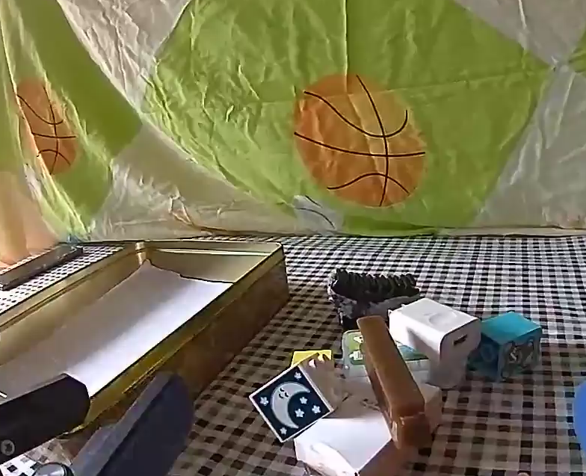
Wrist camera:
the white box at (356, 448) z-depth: 7.8 inches
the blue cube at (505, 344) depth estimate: 10.1 inches
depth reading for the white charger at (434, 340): 9.9 inches
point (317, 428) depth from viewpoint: 8.6 inches
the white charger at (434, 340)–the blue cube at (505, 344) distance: 1.9 inches
